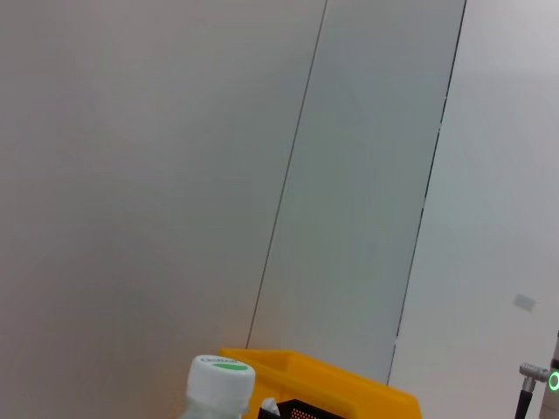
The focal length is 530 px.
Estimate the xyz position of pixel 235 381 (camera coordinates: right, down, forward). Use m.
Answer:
(-0.018, 0.079, 0.247)

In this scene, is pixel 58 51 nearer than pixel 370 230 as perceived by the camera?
Yes

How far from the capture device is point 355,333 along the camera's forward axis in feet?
2.896

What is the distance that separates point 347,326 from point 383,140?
308 millimetres

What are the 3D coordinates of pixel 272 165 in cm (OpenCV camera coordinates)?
(-0.2, -5.9, 67.0)

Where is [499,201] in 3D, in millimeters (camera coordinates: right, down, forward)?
(396, -19, 943)

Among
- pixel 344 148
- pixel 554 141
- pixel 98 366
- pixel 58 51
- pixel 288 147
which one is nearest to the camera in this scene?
pixel 58 51

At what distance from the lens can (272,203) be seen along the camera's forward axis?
2.235ft

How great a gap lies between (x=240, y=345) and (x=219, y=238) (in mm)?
148

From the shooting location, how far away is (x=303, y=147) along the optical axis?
71.3cm

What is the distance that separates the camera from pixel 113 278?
0.518 meters

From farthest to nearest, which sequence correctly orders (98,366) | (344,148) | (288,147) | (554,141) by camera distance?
1. (554,141)
2. (344,148)
3. (288,147)
4. (98,366)

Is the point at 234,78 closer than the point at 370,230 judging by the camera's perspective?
Yes

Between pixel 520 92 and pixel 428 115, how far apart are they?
161 millimetres

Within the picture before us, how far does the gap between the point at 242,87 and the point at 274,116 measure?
66 millimetres

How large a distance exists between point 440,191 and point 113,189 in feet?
2.232

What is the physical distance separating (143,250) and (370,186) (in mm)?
437

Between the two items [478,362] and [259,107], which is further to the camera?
[478,362]

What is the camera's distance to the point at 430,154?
1002 millimetres

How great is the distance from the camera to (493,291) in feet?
3.025

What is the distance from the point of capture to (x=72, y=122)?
1.526 ft

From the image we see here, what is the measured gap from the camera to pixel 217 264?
2.033 ft

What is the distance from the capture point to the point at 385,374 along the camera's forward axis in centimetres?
98.2
